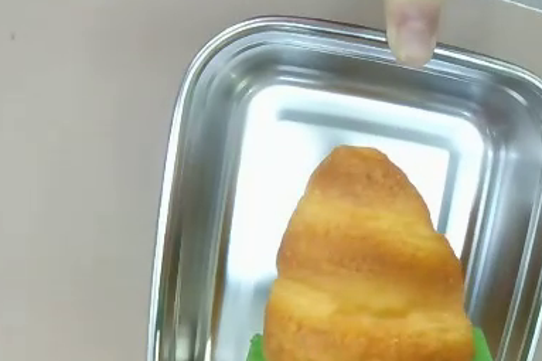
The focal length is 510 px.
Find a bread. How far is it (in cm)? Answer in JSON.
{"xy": [365, 323], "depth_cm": 11.1}
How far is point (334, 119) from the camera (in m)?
0.197
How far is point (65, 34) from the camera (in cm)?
18.5
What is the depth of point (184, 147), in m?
0.146
